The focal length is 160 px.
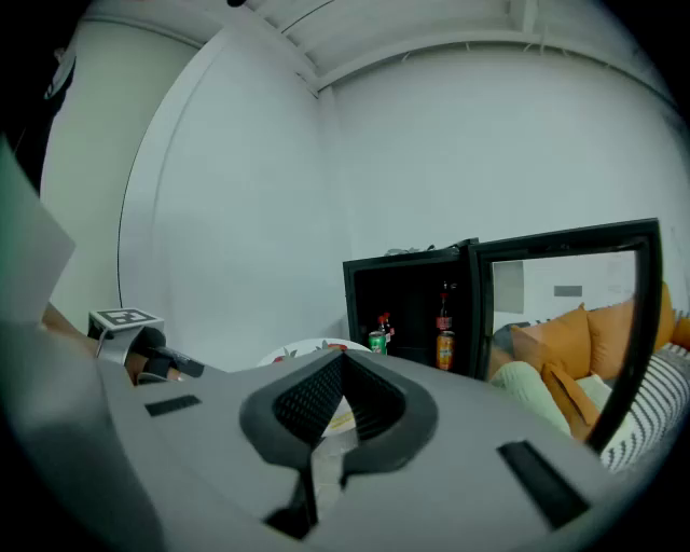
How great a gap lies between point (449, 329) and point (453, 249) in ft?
0.899

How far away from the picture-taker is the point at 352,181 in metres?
0.896

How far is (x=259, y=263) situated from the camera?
0.602 metres

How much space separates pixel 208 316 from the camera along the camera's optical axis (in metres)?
0.436

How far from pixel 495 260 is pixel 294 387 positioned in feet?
1.267

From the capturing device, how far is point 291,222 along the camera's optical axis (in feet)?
2.428

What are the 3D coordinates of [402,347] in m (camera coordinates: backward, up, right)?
(-0.613, -0.300, 0.229)

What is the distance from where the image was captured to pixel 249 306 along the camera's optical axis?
555 mm

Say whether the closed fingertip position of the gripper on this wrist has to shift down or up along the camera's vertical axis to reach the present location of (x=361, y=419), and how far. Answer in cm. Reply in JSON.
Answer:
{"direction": "down", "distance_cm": 3.9}

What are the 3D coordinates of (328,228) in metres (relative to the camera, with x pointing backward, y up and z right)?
(-0.943, 0.274, -0.109)

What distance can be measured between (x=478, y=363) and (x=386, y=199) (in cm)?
80.2

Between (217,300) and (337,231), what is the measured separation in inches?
27.83

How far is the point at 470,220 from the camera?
2.019 ft

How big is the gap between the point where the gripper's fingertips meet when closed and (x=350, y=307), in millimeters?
389

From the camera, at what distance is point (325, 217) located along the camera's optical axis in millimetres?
929

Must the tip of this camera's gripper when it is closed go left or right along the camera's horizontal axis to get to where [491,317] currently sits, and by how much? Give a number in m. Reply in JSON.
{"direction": "right", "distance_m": 0.314}

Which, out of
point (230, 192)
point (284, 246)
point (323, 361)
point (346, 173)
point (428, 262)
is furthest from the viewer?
point (346, 173)

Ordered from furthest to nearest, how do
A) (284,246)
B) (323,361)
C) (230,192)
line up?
1. (284,246)
2. (230,192)
3. (323,361)

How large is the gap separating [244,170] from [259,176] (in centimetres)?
7.1

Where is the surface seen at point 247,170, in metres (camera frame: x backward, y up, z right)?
(-0.561, 0.439, -0.420)

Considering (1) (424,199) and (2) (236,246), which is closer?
(2) (236,246)

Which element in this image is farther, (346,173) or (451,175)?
(346,173)

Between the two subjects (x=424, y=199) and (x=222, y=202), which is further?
(x=424, y=199)

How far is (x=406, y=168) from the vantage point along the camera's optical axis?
735 mm

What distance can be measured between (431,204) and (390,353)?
698 mm

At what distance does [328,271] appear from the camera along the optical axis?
0.916 metres

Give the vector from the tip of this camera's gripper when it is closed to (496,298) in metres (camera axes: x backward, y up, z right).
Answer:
(-0.166, 0.002, 0.326)
